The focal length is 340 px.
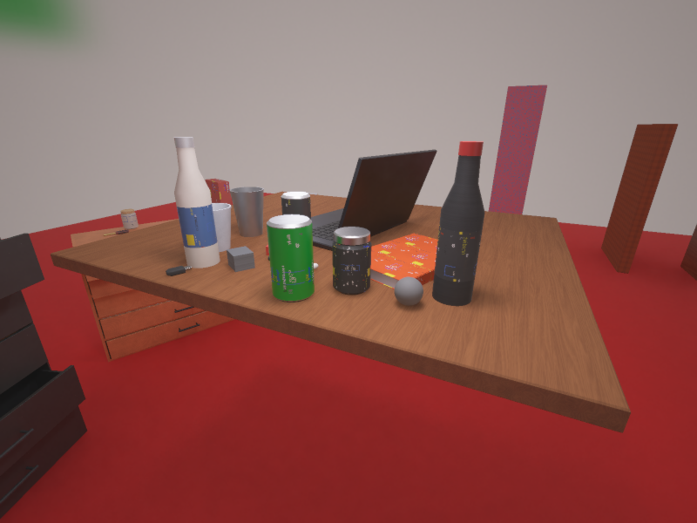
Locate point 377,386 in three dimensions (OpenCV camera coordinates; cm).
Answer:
(13.7, 58.8, 160.7)

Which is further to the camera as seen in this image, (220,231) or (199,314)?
(199,314)

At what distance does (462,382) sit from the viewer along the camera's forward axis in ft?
1.285

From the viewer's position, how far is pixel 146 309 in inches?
70.73

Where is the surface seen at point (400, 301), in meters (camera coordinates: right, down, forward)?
(0.076, 0.058, 0.500)

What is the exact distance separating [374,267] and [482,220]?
200mm

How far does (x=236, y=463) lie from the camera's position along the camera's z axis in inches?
48.74

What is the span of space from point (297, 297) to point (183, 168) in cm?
30.9

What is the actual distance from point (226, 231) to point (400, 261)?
0.370 m

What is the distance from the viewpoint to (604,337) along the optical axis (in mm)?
1989

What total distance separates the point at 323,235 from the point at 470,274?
38.7cm

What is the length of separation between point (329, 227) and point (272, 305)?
1.252 ft

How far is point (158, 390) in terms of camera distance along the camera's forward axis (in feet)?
5.181

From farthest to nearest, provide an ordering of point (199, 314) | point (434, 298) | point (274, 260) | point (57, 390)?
point (199, 314) > point (57, 390) > point (434, 298) > point (274, 260)

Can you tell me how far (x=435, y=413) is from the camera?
1.457 metres

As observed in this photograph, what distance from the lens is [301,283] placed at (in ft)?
1.665

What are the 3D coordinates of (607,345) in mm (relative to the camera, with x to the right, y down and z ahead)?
(1456, 472, 1918)

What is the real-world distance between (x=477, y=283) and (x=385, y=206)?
303 mm

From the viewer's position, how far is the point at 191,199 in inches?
23.48

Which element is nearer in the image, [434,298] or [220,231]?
[434,298]

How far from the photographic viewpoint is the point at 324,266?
2.146 feet

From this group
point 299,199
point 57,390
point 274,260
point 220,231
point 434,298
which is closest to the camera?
point 274,260

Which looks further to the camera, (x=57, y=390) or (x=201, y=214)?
(x=57, y=390)
